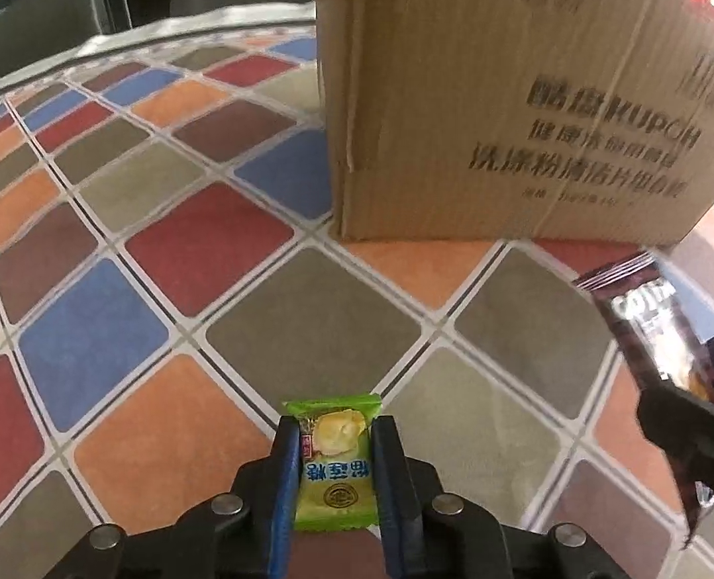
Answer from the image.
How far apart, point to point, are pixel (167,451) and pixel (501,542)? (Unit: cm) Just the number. 11.8
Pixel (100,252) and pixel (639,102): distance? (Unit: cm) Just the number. 26.3
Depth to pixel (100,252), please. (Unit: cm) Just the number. 18.4
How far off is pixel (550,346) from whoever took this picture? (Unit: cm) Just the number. 16.5
